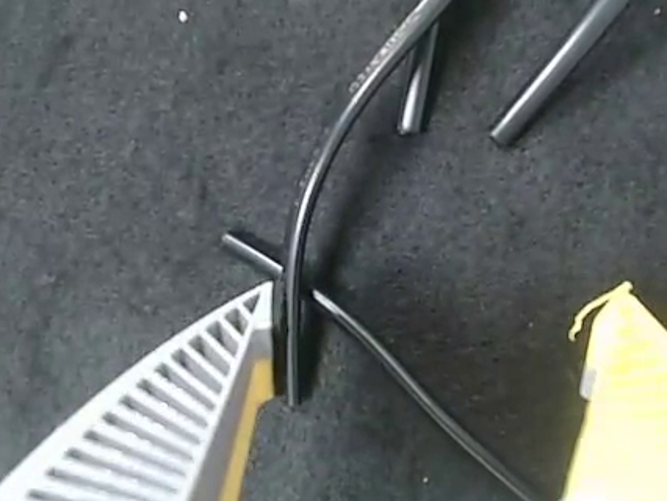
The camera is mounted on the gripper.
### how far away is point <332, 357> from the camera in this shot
About 144 millimeters

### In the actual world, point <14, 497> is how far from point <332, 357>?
About 72 millimeters

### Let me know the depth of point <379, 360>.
About 141 millimeters

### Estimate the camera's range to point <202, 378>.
About 106 millimeters

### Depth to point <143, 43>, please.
About 154 millimeters

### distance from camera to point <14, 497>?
About 82 millimeters

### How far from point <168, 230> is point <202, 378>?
About 54 millimeters

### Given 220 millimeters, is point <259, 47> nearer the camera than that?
Yes

